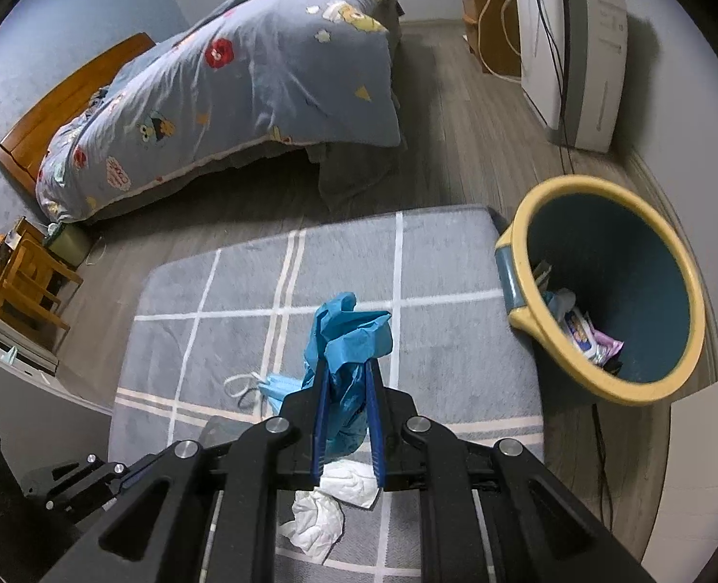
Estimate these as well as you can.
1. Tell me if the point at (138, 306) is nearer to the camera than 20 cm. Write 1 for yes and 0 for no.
0
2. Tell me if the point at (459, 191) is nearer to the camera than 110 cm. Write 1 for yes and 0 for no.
1
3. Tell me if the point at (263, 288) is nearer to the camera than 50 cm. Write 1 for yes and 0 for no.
1
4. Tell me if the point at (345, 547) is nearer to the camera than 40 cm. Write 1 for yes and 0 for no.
1
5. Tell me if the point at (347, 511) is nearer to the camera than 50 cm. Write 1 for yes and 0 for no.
1
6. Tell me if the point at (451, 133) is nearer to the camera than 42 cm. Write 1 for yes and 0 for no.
0
